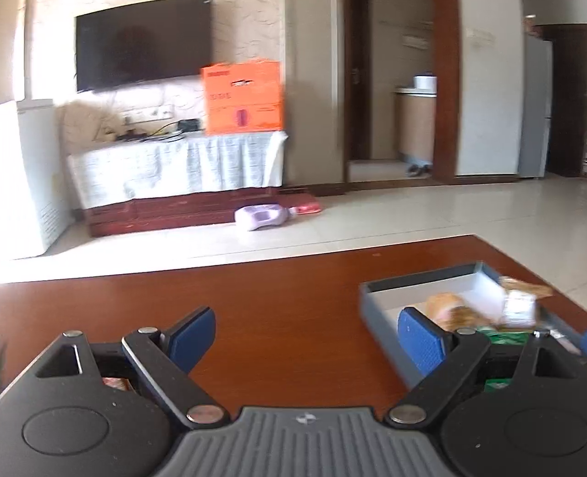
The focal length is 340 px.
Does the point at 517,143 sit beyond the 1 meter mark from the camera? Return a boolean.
true
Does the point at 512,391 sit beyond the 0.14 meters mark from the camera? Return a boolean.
false
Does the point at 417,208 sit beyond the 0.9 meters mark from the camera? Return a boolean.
true
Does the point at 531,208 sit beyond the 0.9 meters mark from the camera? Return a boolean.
true
